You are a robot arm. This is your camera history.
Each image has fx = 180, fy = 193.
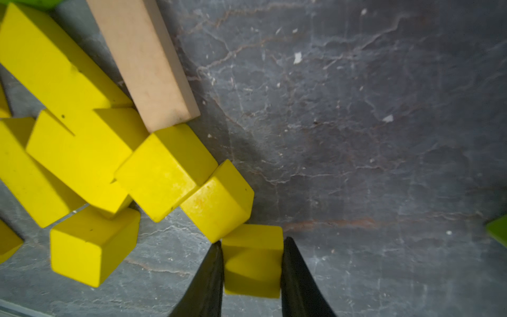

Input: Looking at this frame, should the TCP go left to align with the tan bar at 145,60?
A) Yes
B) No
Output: A)
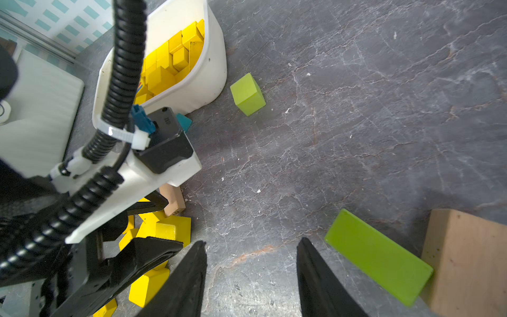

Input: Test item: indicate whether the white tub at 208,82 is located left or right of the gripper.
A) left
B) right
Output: A)
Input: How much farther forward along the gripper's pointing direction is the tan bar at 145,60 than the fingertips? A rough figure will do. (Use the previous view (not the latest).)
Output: 1 inch.
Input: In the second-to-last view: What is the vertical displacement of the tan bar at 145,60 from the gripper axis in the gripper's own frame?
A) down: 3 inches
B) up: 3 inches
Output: B)
